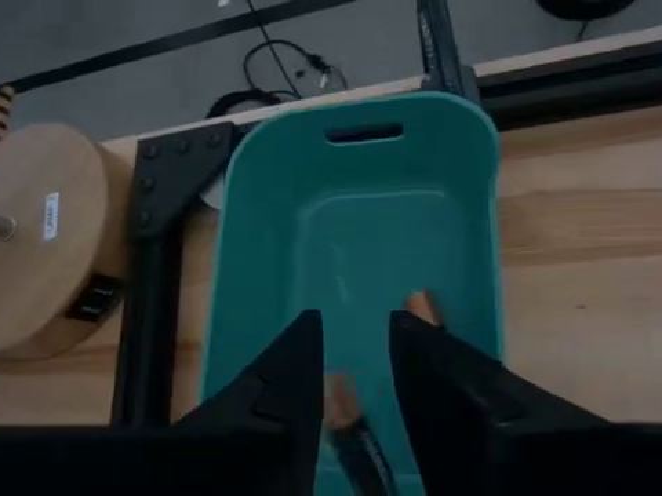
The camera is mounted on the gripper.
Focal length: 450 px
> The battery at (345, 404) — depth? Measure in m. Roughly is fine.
0.19 m
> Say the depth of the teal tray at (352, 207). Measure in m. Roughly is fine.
0.22 m
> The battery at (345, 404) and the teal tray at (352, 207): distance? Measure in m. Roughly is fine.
0.09 m
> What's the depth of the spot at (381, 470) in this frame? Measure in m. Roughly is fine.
0.18 m
